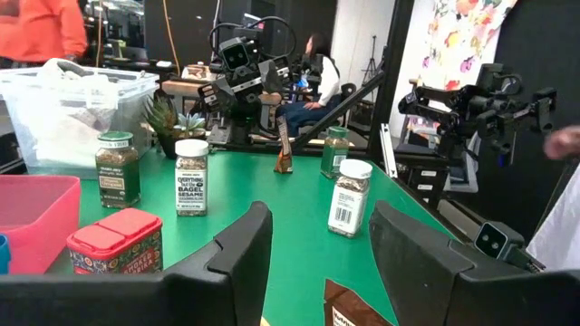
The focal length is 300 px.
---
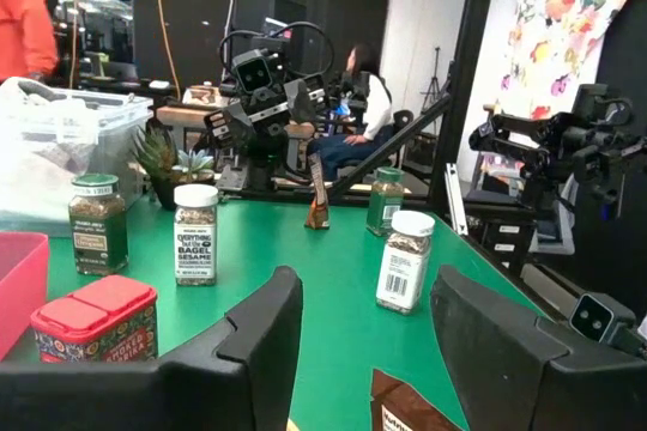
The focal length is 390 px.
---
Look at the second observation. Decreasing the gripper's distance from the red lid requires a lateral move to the left.
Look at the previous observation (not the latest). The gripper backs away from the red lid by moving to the right.
